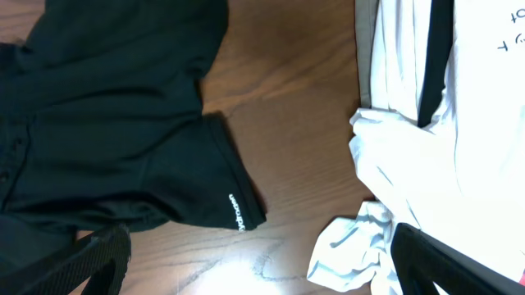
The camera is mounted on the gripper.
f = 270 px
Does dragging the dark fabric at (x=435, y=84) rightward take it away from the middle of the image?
yes

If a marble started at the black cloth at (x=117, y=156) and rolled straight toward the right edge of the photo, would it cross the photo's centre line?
yes

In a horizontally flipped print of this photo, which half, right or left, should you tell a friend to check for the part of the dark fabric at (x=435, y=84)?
left

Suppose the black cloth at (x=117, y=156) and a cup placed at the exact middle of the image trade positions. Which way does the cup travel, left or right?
left

